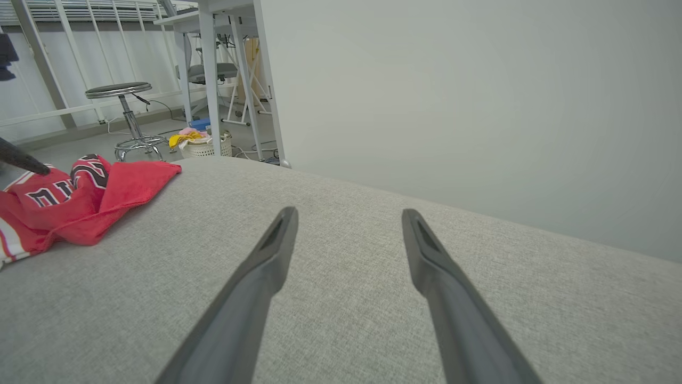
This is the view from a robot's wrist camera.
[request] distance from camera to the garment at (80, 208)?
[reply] Somewhere near 25.9 cm.
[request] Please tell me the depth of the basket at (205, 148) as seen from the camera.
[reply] About 139.7 cm from the camera.
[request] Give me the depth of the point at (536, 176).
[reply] The depth is 43.2 cm.
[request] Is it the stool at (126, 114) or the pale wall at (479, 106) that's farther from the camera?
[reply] The stool is more distant.
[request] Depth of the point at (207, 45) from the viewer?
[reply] 101.2 cm or so.
